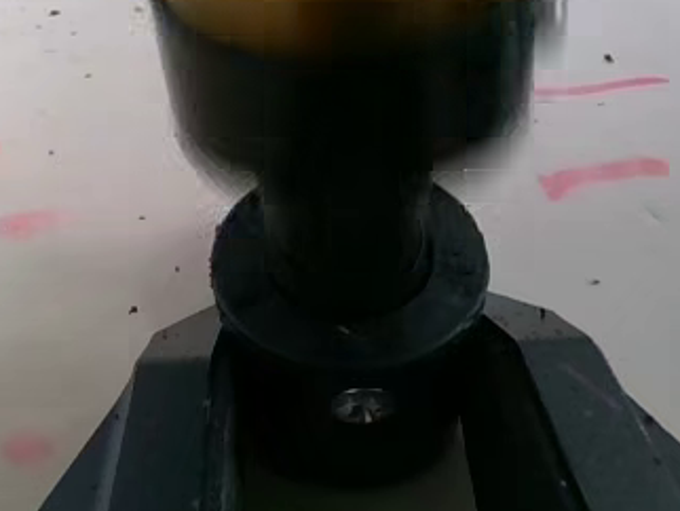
* **camera range to the surface at (336, 243):** 72 millimetres
* **further back: the surface at (13, 102) or the surface at (309, 186):** the surface at (13, 102)
* **the surface at (254, 174) distance from viewpoint:** 65 millimetres
* **distant one of the surface at (579, 290), the surface at (254, 199):** the surface at (579, 290)
* **estimated 3D distance, the surface at (336, 243) to the surface at (309, 186):** 9 millimetres
* **the surface at (174, 343) camera depth:** 83 millimetres
* **distance the surface at (13, 102) to the surface at (254, 199):** 66 millimetres
